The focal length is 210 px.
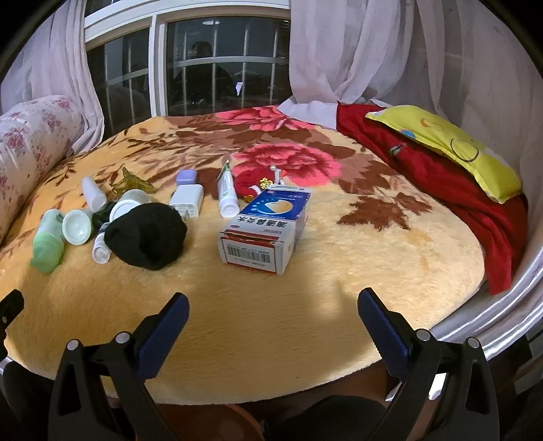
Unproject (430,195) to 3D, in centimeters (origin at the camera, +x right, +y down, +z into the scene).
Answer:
(31.0, -7.8, 32.1)

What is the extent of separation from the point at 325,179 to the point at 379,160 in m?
0.211

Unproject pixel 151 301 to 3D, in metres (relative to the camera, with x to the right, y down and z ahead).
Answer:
(-0.086, 0.047, 0.124)

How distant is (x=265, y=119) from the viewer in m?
0.542

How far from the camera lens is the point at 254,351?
0.377ft

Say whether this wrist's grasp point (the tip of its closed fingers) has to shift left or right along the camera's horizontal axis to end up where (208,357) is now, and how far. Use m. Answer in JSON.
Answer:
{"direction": "left", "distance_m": 0.041}

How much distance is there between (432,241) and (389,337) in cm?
18.0

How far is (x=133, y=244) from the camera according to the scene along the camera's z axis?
11.5 centimetres

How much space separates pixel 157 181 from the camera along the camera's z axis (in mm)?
296

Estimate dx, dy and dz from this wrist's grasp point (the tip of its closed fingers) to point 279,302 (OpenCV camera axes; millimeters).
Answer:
(3, 9, 8)

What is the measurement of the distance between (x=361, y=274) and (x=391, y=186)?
27.1cm

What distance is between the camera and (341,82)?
502mm

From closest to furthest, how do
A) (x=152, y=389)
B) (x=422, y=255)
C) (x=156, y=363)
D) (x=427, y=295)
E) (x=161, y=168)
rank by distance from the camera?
1. (x=156, y=363)
2. (x=152, y=389)
3. (x=427, y=295)
4. (x=422, y=255)
5. (x=161, y=168)

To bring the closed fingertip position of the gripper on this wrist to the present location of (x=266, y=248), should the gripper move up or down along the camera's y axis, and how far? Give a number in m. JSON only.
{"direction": "up", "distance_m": 0.028}

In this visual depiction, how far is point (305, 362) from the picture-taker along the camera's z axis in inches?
4.53

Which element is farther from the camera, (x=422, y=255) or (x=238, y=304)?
(x=422, y=255)

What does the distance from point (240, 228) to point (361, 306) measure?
9.8 centimetres

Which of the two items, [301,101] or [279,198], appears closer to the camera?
[279,198]

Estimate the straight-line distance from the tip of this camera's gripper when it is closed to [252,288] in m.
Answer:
0.022

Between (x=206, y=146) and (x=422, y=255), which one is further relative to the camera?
(x=206, y=146)

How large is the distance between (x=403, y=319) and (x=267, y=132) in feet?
1.670

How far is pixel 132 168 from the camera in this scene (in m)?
0.320

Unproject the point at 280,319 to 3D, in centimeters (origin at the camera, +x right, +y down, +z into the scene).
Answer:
(0.4, 5.5, 12.9)

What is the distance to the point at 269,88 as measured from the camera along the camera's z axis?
645mm

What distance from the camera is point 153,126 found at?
1.575ft

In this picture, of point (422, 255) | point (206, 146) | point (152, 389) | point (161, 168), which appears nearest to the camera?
point (152, 389)

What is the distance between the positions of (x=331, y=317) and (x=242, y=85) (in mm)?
795
